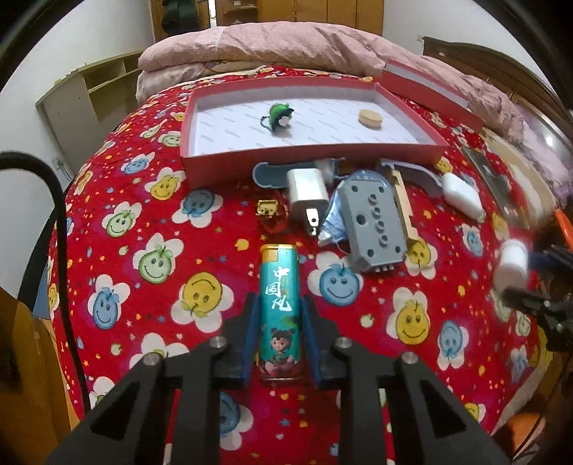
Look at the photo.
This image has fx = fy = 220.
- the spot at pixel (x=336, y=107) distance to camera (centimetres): 25.1
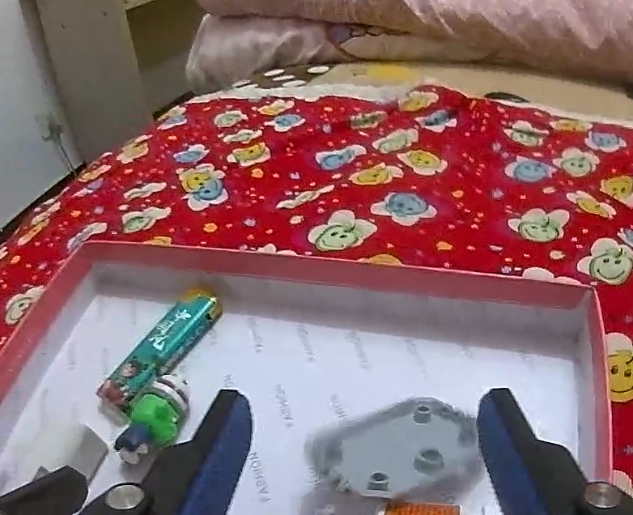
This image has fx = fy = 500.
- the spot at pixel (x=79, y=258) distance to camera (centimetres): 27.8
